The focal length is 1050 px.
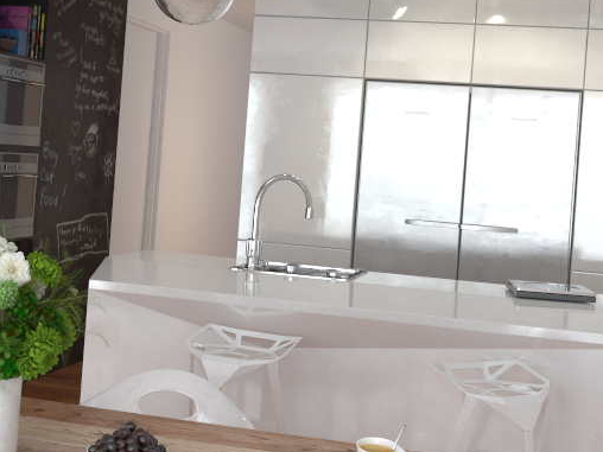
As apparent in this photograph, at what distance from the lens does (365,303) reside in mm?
3744

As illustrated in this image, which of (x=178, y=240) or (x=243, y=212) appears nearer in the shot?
(x=243, y=212)

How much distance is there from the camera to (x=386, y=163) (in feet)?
18.2

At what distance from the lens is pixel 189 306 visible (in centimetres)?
382

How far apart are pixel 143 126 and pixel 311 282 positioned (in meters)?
3.79

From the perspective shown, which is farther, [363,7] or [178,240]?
[178,240]

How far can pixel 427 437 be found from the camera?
3670mm

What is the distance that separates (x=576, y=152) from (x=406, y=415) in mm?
2203

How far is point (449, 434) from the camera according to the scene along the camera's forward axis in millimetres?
3647

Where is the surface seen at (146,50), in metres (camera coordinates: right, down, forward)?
(-1.11, -1.26, 7.48)

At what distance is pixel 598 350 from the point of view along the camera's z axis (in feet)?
11.4

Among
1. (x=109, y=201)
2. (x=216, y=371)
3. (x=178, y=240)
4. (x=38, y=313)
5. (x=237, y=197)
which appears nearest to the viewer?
(x=38, y=313)

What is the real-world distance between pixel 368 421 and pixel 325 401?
167mm

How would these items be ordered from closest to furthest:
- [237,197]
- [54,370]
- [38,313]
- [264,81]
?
[38,313]
[264,81]
[54,370]
[237,197]

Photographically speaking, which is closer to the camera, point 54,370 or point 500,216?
point 500,216

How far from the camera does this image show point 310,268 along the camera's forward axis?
4.65 metres

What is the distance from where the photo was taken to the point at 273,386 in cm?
349

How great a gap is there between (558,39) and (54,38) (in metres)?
2.79

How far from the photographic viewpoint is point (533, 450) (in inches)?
125

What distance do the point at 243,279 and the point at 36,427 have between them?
69.7 inches

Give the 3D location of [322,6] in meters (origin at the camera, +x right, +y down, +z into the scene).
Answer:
(0.11, -1.18, 5.58)

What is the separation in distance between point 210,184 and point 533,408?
591 cm

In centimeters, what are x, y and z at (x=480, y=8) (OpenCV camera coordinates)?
(92, -112, 538)
